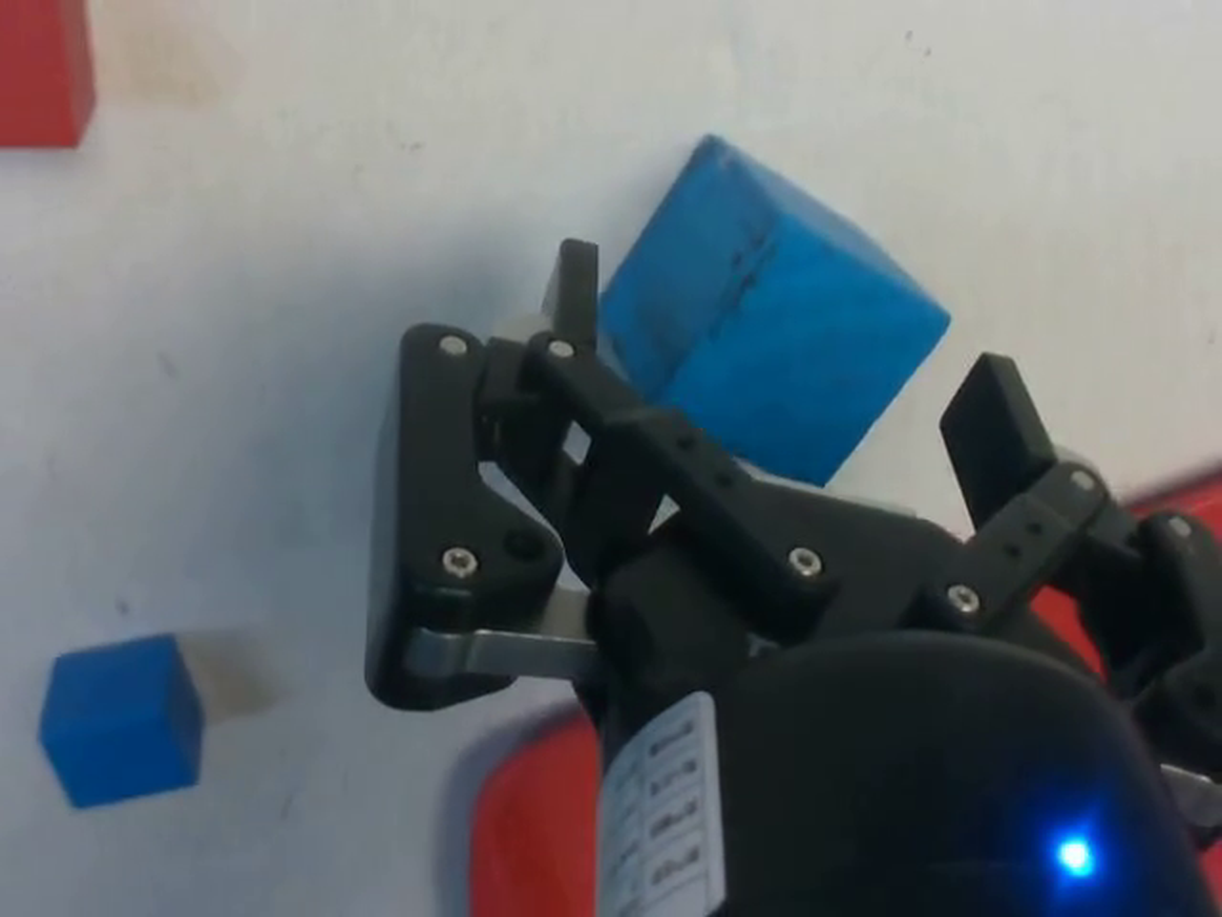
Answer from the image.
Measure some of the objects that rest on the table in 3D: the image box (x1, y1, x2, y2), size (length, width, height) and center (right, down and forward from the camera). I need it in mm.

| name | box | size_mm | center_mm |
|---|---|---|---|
| blue cube | [40, 636, 204, 808] | [31, 27, 29] | [-121, 64, 294] |

